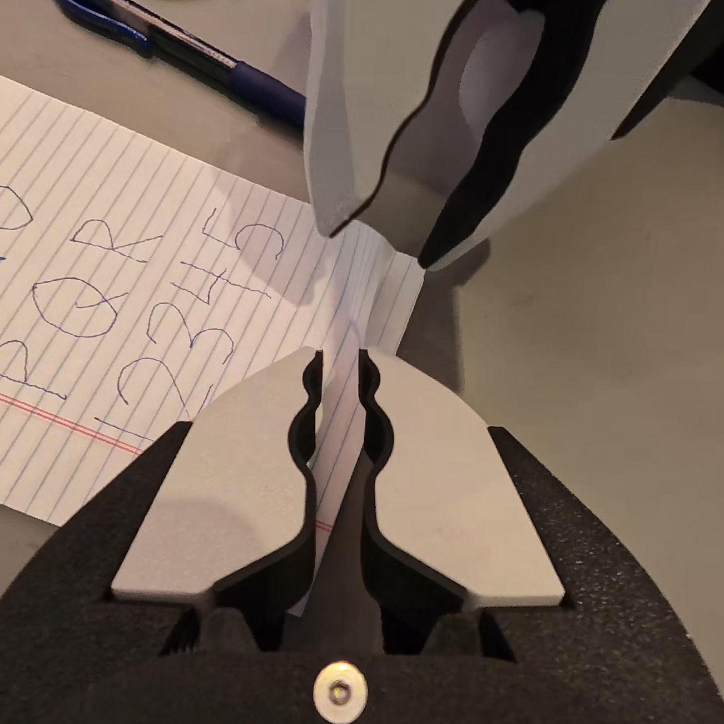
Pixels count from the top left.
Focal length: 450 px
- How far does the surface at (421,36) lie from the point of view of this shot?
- 3.6 inches
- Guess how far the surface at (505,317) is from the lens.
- 7.1 inches
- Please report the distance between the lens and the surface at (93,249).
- 5.9 inches
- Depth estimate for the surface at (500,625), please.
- 2.3 inches
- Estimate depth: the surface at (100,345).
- 5.6 inches
